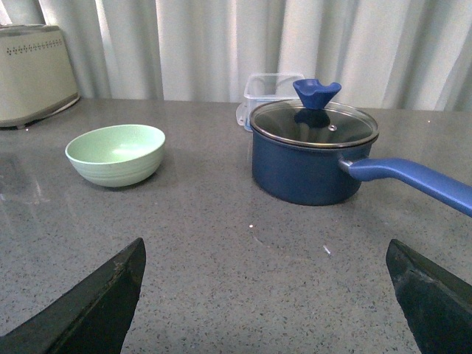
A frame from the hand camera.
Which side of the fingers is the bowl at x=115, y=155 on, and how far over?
7.9 inches left
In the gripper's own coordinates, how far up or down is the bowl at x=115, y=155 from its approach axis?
5.0 inches down
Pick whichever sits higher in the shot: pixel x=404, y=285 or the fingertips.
the fingertips
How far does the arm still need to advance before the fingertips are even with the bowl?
13.5 inches
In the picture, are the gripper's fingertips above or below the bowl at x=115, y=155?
below
